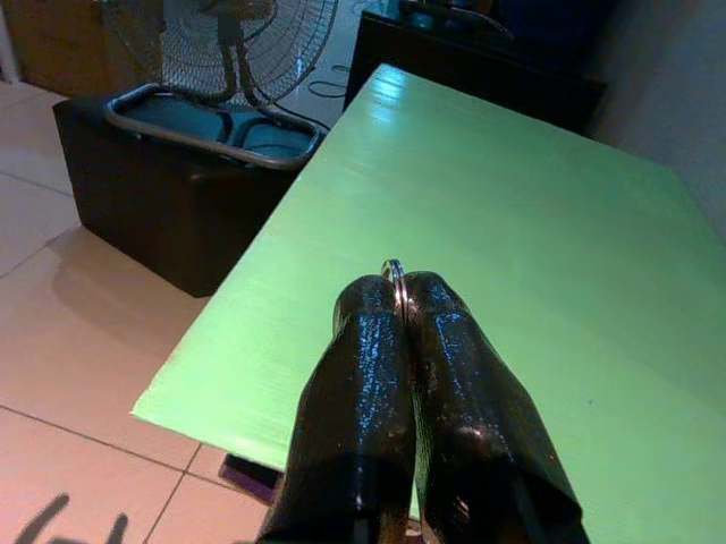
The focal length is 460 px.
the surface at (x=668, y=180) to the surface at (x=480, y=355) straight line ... 28 in.
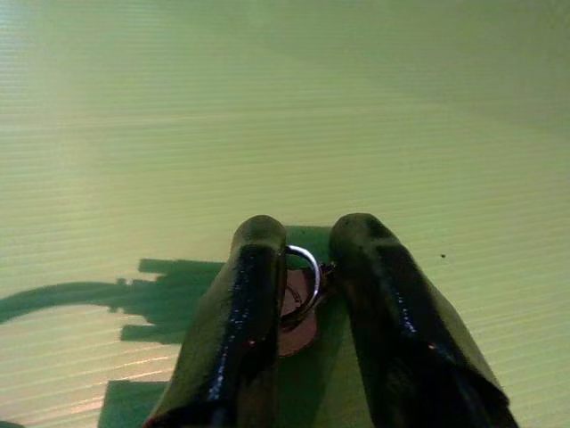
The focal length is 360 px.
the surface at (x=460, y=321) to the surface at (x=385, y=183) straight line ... 3 in.
